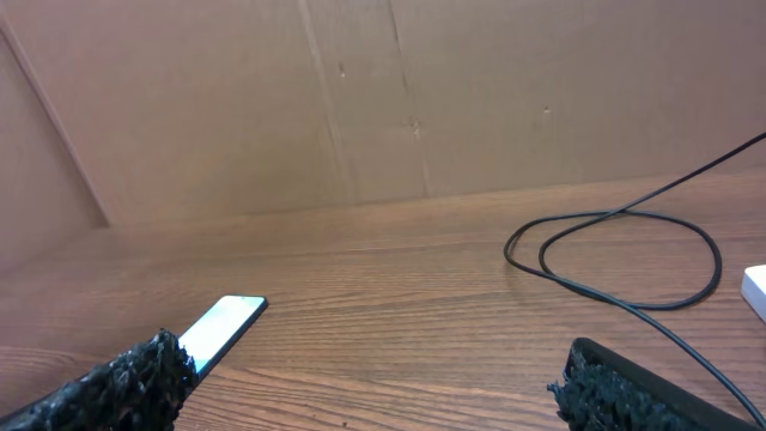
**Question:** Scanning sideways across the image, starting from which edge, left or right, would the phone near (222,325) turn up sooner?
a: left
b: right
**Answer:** a

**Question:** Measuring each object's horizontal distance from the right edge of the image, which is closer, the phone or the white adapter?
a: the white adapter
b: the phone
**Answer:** a

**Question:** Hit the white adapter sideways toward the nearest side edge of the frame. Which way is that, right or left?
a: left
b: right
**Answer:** b

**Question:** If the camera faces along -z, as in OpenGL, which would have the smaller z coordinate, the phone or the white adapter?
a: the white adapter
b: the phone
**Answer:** b

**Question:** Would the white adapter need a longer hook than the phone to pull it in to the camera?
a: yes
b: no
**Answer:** b

